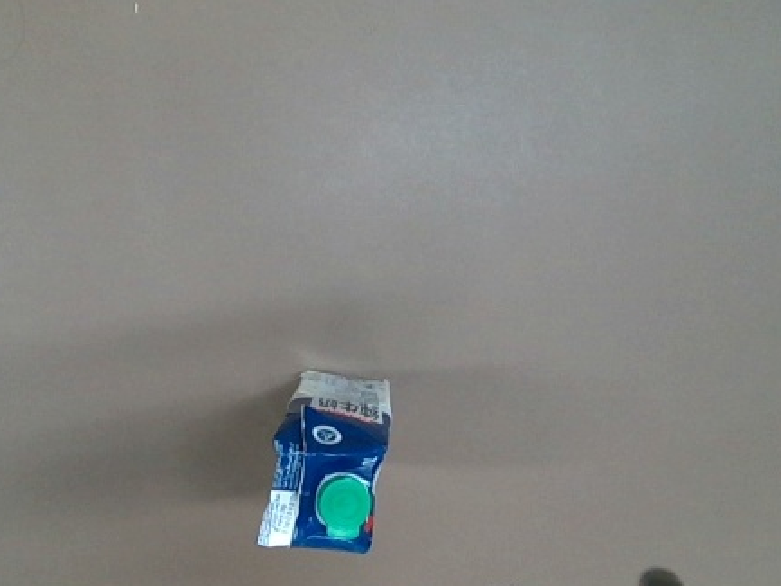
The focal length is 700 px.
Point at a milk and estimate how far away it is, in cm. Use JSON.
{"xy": [330, 489], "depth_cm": 40.6}
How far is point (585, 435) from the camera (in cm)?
60.4
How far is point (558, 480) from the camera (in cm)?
61.2
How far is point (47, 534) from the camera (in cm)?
64.0
